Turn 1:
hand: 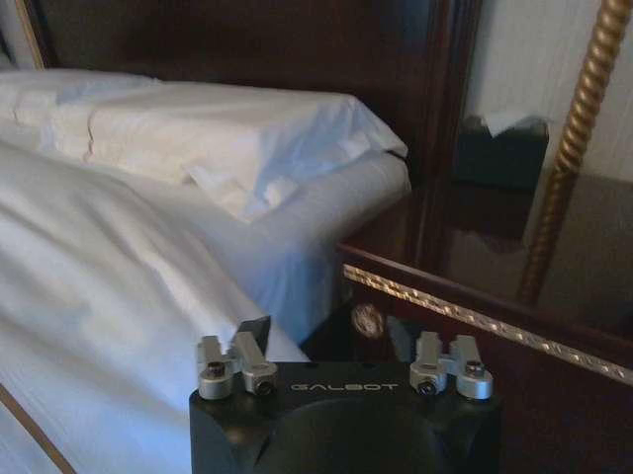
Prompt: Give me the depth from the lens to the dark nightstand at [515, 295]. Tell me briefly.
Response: It's 38.8 cm away.

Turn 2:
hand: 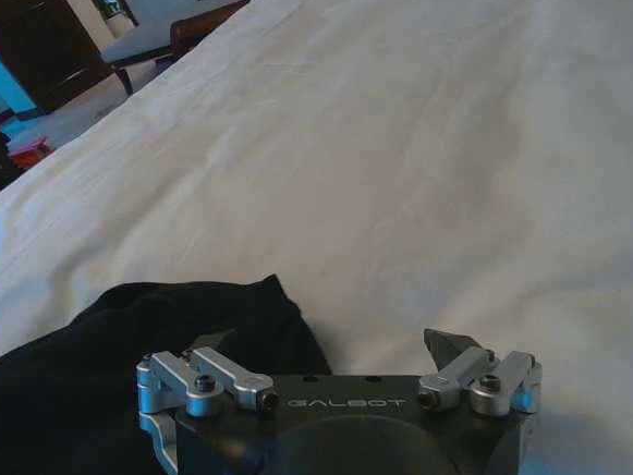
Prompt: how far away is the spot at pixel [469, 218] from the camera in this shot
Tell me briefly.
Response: About 24.2 cm from the camera.

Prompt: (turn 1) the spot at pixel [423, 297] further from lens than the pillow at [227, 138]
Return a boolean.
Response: false

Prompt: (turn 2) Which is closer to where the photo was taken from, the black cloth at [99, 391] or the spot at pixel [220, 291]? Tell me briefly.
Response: It's the black cloth at [99, 391].

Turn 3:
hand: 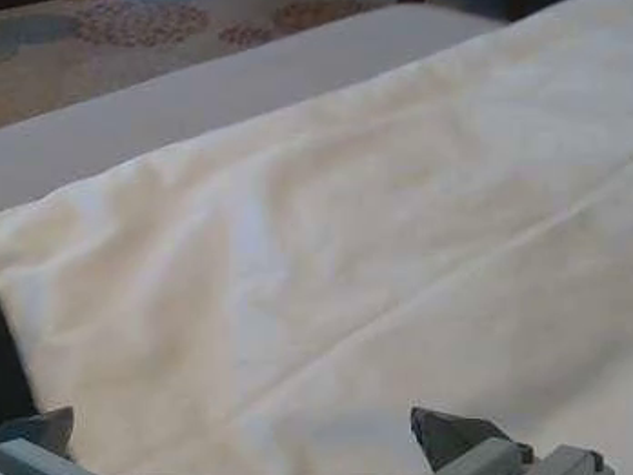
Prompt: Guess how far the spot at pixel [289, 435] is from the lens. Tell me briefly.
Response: Close to 33.8 cm.

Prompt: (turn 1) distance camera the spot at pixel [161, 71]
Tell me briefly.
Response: Maybe 129.1 cm.

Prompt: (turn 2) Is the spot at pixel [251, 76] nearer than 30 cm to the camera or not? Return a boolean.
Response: false

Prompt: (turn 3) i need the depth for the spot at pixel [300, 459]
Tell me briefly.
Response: I'd estimate 32.8 cm.

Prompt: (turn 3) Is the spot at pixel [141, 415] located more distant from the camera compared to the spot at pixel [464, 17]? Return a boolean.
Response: false

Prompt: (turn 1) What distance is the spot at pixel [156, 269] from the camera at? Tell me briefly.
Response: That's 42.4 cm.

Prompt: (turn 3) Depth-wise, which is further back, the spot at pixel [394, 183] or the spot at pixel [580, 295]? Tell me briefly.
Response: The spot at pixel [394, 183] is the more distant one.

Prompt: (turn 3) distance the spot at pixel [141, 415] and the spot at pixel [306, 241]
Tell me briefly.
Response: Somewhere around 17.7 cm.

